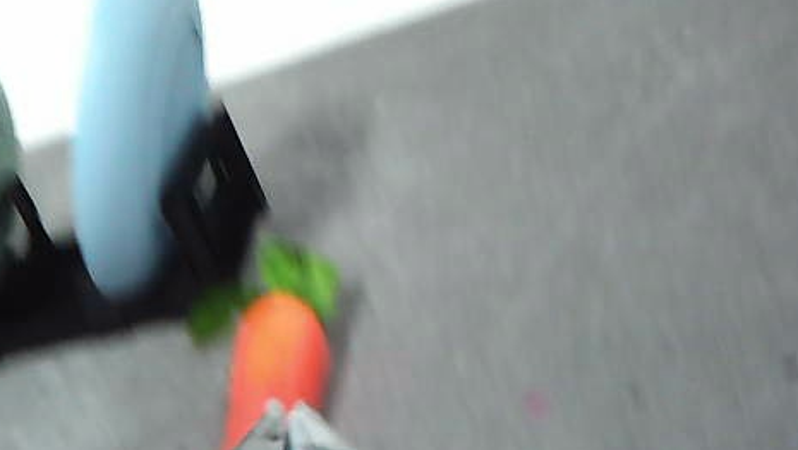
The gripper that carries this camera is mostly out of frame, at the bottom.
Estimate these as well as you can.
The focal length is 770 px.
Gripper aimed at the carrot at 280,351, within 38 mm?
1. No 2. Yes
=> 1.
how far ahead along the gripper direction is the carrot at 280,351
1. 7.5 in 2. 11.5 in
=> 1.
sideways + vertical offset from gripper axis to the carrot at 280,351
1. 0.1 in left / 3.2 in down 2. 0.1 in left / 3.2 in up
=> 1.
